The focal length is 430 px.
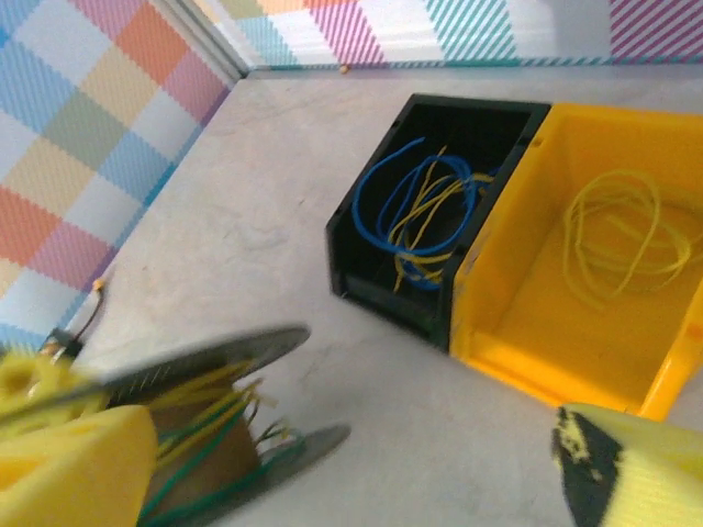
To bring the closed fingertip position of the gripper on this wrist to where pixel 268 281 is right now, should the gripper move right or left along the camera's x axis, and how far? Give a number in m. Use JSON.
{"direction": "left", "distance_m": 0.085}

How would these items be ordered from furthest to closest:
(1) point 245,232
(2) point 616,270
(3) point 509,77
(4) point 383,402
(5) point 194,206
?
1. (5) point 194,206
2. (1) point 245,232
3. (3) point 509,77
4. (4) point 383,402
5. (2) point 616,270

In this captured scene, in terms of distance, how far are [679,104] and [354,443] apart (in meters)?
0.360

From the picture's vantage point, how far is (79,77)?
0.622m

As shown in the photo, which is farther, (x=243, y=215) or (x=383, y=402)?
(x=243, y=215)

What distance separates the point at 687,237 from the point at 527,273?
0.097 metres

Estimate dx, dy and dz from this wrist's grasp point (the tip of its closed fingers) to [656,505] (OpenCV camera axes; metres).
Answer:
(0.045, 0.001, -0.029)

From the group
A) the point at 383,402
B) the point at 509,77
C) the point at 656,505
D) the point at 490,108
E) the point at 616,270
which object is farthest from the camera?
the point at 509,77

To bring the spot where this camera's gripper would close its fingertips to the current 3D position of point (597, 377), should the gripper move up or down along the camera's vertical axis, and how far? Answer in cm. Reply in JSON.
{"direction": "down", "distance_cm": 3.6}

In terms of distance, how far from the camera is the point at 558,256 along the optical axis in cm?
31.5

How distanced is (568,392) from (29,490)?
253 millimetres

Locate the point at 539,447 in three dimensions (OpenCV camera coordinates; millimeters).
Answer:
(122, 115, 271)

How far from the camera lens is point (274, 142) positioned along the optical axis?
0.588 meters

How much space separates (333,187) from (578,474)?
0.425m

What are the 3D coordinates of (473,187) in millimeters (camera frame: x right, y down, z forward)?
(101, -62, 342)

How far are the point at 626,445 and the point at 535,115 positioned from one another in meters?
0.270

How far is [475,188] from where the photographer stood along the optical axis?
1.127ft

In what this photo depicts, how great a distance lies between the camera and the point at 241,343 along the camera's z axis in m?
0.221

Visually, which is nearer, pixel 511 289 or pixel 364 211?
pixel 511 289

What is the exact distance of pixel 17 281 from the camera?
0.636 meters

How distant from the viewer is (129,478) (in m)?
0.085

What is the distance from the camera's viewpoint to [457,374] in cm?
31.9

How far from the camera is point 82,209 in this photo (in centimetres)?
67.3

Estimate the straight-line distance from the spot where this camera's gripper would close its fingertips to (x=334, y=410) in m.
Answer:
0.276

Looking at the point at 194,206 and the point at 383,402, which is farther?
the point at 194,206

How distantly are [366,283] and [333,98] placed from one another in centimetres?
32.7

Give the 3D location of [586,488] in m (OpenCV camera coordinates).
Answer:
(0.046, 0.043, 0.082)
